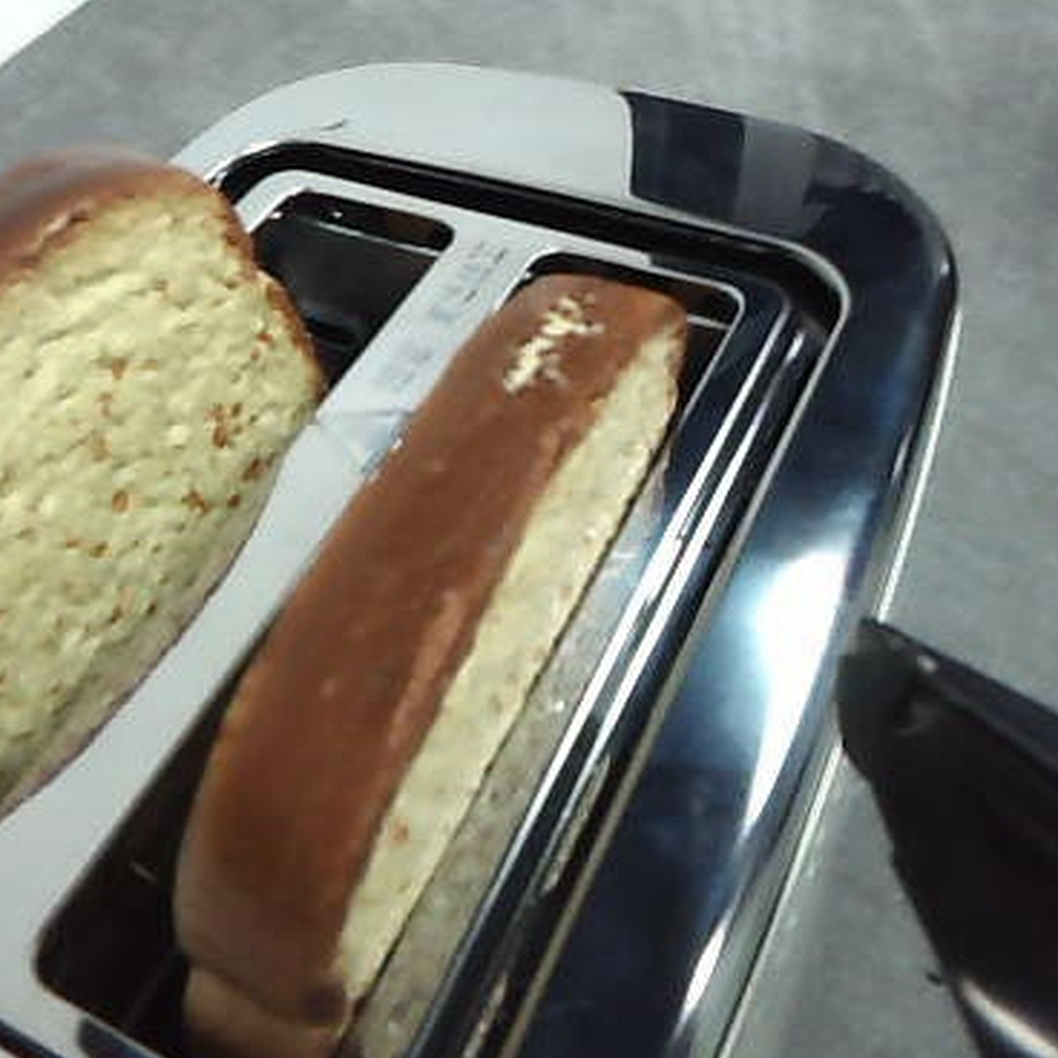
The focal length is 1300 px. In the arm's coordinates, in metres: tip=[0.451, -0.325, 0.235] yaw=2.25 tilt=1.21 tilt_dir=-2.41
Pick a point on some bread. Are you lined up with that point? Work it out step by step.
Bread: at (398, 662)
Where the gripper would land if lowered straight down: (408, 666)
Gap right in the picture ≈ 0.000 m
Gap up in the picture ≈ -0.003 m
Picture right, in the arm's axes = (cos(yaw), sin(yaw)) = (cos(2.25), sin(2.25)) = (-0.628, 0.778)
Picture up, in the arm's axes = (-sin(yaw), cos(yaw)) = (-0.778, -0.628)
Move = gap right × picture right + gap up × picture up = 0.000 × (-0.628, 0.778) + (-0.003) × (-0.778, -0.628) = (0.002, 0.002) m
Target = tip + move = (0.451, -0.325) + (0.002, 0.002) = (0.453, -0.323) m
Distance to move = √(0.002² + 0.002²) = 0.003 m
Lined up (within 0.02 m)? 0.003 < 0.02, so yes
